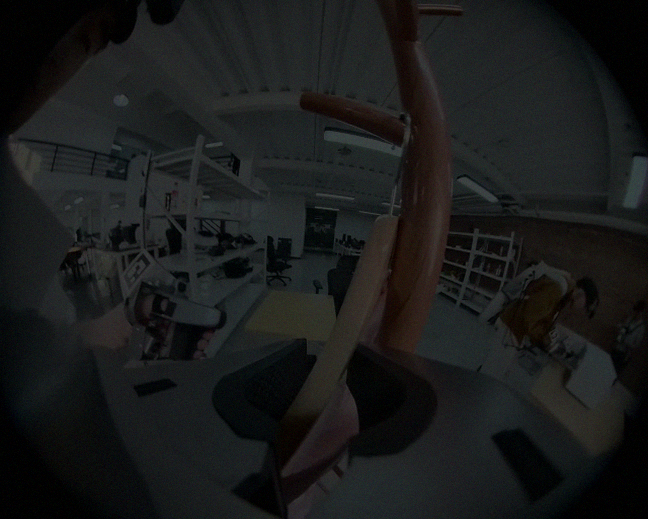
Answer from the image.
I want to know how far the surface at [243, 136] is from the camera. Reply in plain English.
Depth: 1.91 m.
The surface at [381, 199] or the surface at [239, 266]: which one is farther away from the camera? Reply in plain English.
The surface at [381, 199], by depth.
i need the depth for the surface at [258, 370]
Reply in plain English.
That's 0.06 m.
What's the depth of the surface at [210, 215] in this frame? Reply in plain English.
That's 1.05 m.
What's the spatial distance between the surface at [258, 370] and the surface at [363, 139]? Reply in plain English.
They're about 2.12 m apart.
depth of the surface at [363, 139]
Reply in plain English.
1.48 m or so.
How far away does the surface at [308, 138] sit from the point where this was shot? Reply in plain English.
Estimated at 2.09 m.
